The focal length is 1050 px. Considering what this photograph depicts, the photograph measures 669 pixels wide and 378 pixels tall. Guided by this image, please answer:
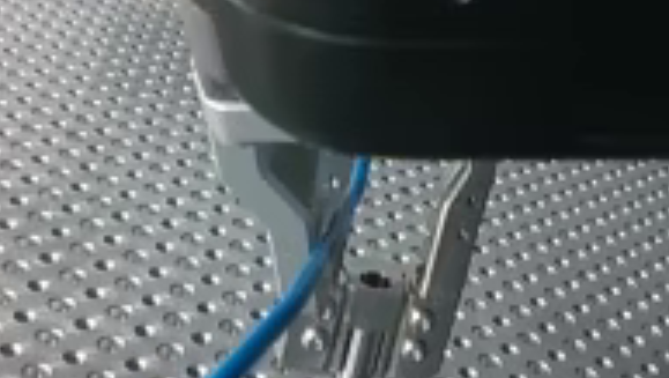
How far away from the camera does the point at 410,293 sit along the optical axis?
0.654 feet

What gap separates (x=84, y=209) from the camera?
44.8cm

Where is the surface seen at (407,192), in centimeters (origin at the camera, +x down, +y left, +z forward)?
(0.2, -3.6, 52.7)

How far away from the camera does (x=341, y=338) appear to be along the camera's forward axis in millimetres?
200

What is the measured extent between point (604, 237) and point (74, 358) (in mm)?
276

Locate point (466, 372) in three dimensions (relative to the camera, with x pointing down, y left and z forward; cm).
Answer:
(7.0, -5.0, 39.6)

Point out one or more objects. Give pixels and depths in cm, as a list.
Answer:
- clip (379,313): 19.7 cm

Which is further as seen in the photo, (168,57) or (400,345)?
(168,57)

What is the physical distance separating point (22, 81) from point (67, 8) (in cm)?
12.5

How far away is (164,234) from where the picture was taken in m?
0.443

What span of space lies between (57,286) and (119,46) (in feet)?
0.834

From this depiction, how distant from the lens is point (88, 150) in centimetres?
49.7

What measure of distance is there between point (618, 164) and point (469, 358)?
0.828ft

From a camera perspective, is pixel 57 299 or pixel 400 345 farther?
pixel 57 299

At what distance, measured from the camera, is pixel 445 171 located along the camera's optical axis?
556 mm

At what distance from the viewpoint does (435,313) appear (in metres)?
0.198

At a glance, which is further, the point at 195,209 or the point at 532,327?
the point at 195,209

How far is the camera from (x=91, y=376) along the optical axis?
35.4 centimetres
